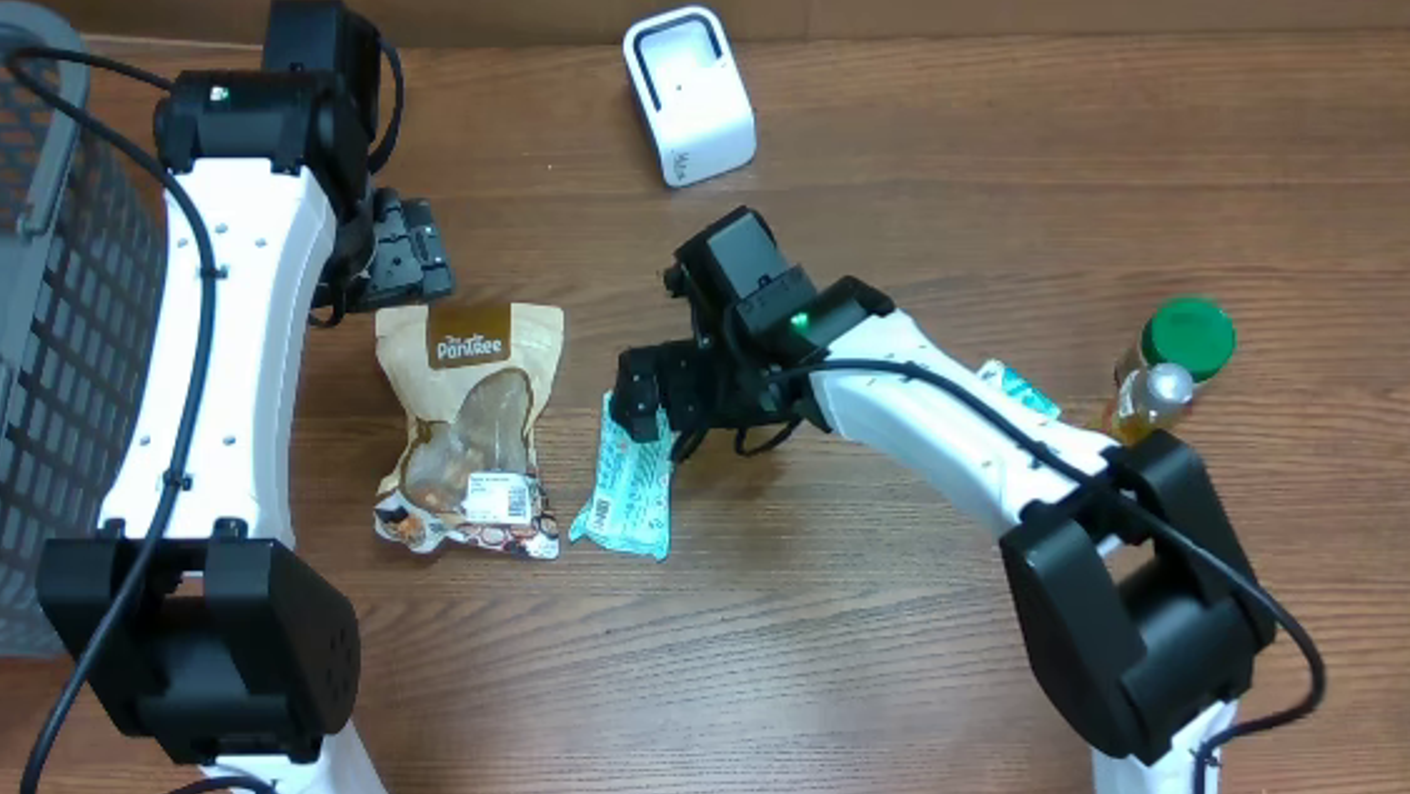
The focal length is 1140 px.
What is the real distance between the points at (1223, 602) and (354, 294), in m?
0.509
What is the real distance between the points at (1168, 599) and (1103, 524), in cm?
4.3
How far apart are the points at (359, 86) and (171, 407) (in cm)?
23.8
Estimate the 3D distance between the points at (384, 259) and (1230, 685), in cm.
52.6
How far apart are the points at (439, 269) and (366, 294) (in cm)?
5.5
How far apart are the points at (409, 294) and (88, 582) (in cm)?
32.4
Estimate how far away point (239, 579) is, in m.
0.434
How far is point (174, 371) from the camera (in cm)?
47.2
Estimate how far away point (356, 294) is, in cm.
69.7
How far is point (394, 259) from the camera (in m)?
0.707
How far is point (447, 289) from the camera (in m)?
0.736
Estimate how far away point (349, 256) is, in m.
0.652
